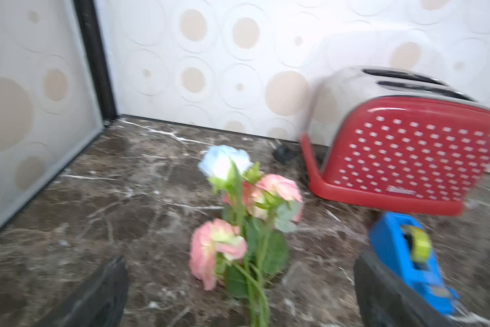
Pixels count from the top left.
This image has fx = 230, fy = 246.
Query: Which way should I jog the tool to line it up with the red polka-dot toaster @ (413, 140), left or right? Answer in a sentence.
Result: The side of the gripper that the red polka-dot toaster @ (413, 140) is on is the right.
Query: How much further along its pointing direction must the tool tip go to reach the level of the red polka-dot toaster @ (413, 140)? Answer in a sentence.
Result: The red polka-dot toaster @ (413, 140) lies ahead of the gripper tips, along the gripper axis, by 236mm.
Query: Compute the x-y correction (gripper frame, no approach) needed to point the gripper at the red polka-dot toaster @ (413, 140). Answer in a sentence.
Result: The in-plane displacement from the gripper axis to the red polka-dot toaster @ (413, 140) amounts to 254mm to the right and 69mm down.
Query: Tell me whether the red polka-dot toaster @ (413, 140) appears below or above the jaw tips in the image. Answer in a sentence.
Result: In the image, the red polka-dot toaster @ (413, 140) is above the jaw tips.
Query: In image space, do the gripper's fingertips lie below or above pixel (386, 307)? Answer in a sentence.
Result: In the picture, the gripper's fingertips are above pixel (386, 307).
